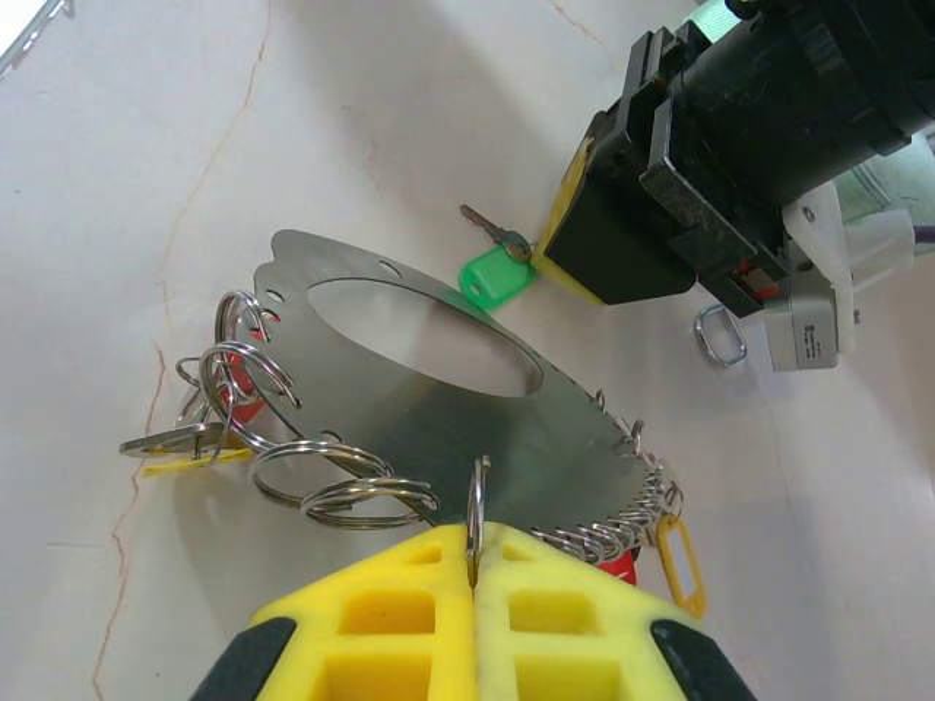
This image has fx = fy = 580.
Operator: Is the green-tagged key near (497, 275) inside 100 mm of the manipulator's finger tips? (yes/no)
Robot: No.
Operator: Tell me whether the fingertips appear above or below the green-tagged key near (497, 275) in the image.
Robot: Below.
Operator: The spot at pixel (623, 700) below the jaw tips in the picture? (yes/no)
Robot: Yes.
